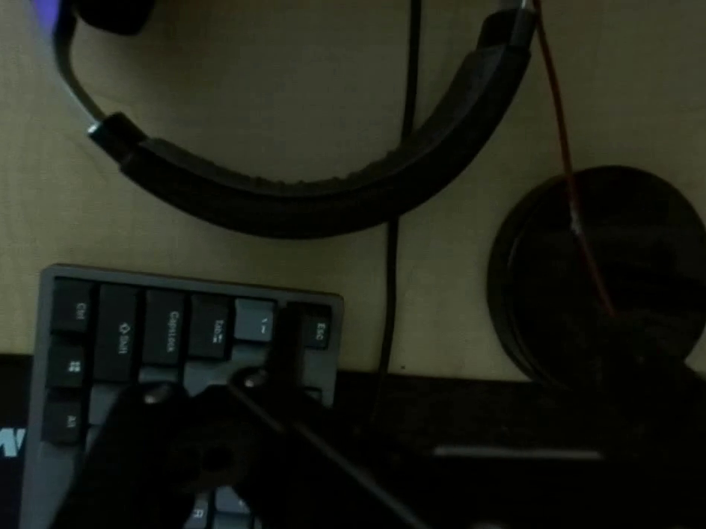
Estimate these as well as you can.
> How far into the scene is the escape key @ (320, 326), counting from the camera? Use a full sentence.
Seen from the camera, the escape key @ (320, 326) lies at a depth of 0.244 m.
> Find the distance between the keyboard @ (167, 329) and point (485, 262). Use a full sentence.
Taking depth into account, the keyboard @ (167, 329) and point (485, 262) are 0.161 m apart.
> i need the depth for the keyboard @ (167, 329)
Use a full sentence.
The estimated depth of the keyboard @ (167, 329) from the camera is 0.233 m.
> What's the distance from my viewpoint to point (13, 64)? Use a full sentence.
Relative to the camera, point (13, 64) sits at a depth of 0.241 m.
> Can you tell me which is farther away, point (200, 283) or point (419, 429)? Use a full sentence.
Ranking point (200, 283) and point (419, 429) by depth, the farther comes out as point (419, 429).
> Which has the lower depth value, point (485, 262) or point (21, 216)? Use a full sentence.
Between point (21, 216) and point (485, 262), the nearer to the camera turns out to be point (21, 216).
> Let me know the depth of point (114, 147). Use a full sentence.
The distance from the camera to point (114, 147) is 0.204 m.
